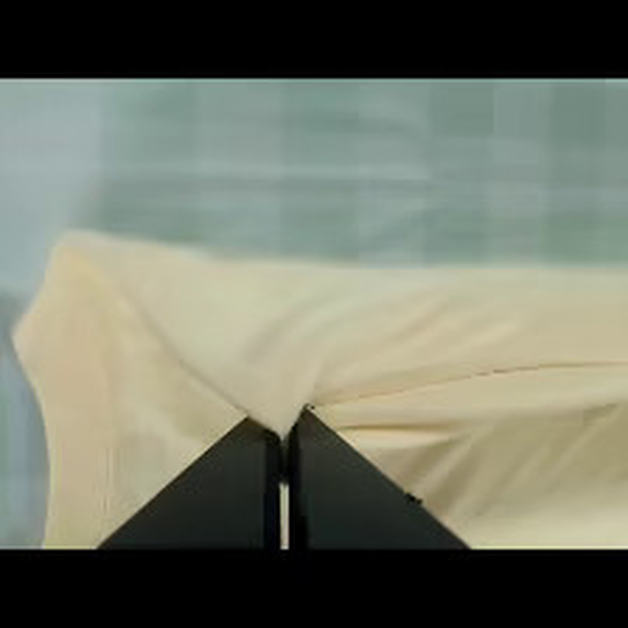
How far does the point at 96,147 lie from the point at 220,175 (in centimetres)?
4.9

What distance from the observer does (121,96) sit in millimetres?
254

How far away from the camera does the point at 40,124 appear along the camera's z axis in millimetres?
245

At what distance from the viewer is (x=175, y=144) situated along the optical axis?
0.266 m

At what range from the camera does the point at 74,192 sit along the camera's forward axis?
25.4 cm

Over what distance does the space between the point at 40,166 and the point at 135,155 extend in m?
0.035

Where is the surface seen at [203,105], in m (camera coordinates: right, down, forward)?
(-0.035, -0.087, 0.267)

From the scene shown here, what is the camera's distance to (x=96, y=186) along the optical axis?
0.843ft

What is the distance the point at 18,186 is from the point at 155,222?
0.170 feet

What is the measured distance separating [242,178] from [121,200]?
50 mm

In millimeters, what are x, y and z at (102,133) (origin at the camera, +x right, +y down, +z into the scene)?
(-72, -72, 254)

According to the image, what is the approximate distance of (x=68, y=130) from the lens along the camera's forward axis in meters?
0.249

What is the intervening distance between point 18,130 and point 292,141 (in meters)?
0.108

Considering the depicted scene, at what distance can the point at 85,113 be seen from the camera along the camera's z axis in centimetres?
25.1

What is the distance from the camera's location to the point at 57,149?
9.81 inches

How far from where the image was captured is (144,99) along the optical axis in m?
0.258

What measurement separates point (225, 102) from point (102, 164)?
0.055 metres

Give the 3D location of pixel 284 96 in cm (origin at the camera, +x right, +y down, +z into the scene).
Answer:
(-0.3, -9.5, 28.0)
